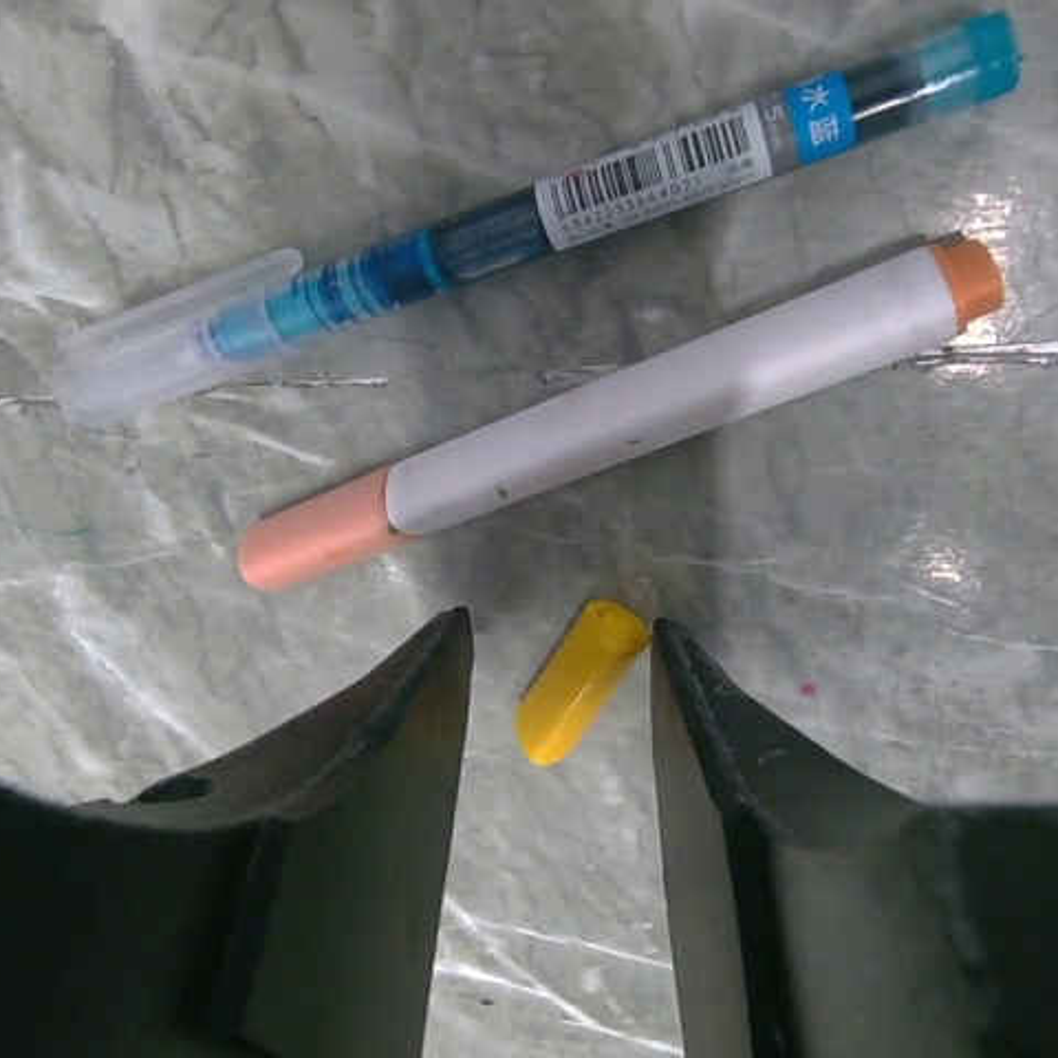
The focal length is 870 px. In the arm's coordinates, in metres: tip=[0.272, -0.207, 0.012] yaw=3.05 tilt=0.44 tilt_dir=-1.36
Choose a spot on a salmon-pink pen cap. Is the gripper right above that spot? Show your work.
Salmon-pink pen cap: at (331, 530)
Spot straight below the gripper: (563, 632)
Gap right in the image ≈ -0.036 m
Gap up in the image ≈ 0.021 m
Image right, in the arm's axes = (cos(yaw), sin(yaw)) = (cos(3.05), sin(3.05)) = (-0.996, 0.091)
Image up, in the arm's axes = (-sin(yaw), cos(yaw)) = (-0.091, -0.996)
Move = gap right × image right + gap up × image up = -0.036 × (-0.996, 0.091) + 0.021 × (-0.091, -0.996) = (0.034, -0.024) m
Target = tip + move = (0.272, -0.207) + (0.034, -0.024) = (0.306, -0.231) m
Length of the move = √(0.034² + (-0.024)²) = 0.042 m
Lined up (within 0.02 m)? 0.042 ≥ 0.02, so no
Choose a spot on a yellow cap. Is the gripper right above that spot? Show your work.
Yellow cap: at (607, 638)
Spot straight below the gripper: (563, 632)
Gap right in the image ≈ 0.008 m
Gap up in the image ≈ 0.001 m
Image right, in the arm's axes = (cos(yaw), sin(yaw)) = (cos(3.05), sin(3.05)) = (-0.996, 0.091)
Image up, in the arm's axes = (-sin(yaw), cos(yaw)) = (-0.091, -0.996)
Move = gap right × image right + gap up × image up = 0.008 × (-0.996, 0.091) + 0.001 × (-0.091, -0.996) = (-0.008, 0.000) m
Target = tip + move = (0.272, -0.207) + (-0.008, 0.000) = (0.264, -0.207) m
Length of the move = √((-0.008)² + 0.000²) = 0.008 m
Lined up (within 0.02 m)? 0.008 < 0.02, so yes
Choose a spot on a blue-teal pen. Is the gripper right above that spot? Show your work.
Blue-teal pen: at (239, 320)
Spot straight below the gripper: (563, 632)
Gap right in the image ≈ -0.046 m
Gap up in the image ≈ 0.054 m
Image right, in the arm's axes = (cos(yaw), sin(yaw)) = (cos(3.05), sin(3.05)) = (-0.996, 0.091)
Image up, in the arm's axes = (-sin(yaw), cos(yaw)) = (-0.091, -0.996)
Move = gap right × image right + gap up × image up = -0.046 × (-0.996, 0.091) + 0.054 × (-0.091, -0.996) = (0.041, -0.058) m
Target = tip + move = (0.272, -0.207) + (0.041, -0.058) = (0.313, -0.265) m
Length of the move = √(0.041² + (-0.058)²) = 0.071 m
Lined up (within 0.02 m)? 0.071 ≥ 0.02, so no
